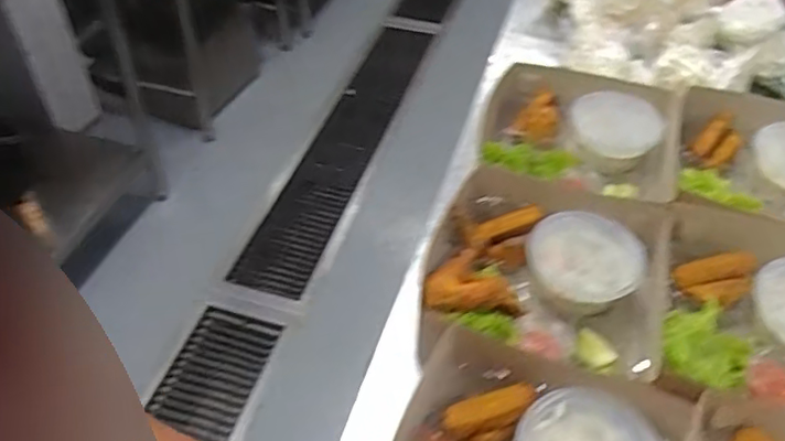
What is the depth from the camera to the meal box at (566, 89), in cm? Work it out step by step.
Edge pixels: (484, 111), (678, 151)
True size parallel to the image plane ≈ 23.0 cm
Apparent size = √((678 − 484)² + (151 − 111)²) = 198 px
Focal length ≈ 670 px
Depth = focal length × true size / apparent size = 670 × 23.0 / 198 = 77.8 cm
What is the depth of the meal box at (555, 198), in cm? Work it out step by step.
Edge pixels: (420, 269), (668, 269)
True size parallel to the image plane ≈ 23.8 cm
Apparent size = 668 − 420 = 248 px
Depth = focal length × true size / apparent size = 670 × 23.8 / 248 = 64.3 cm
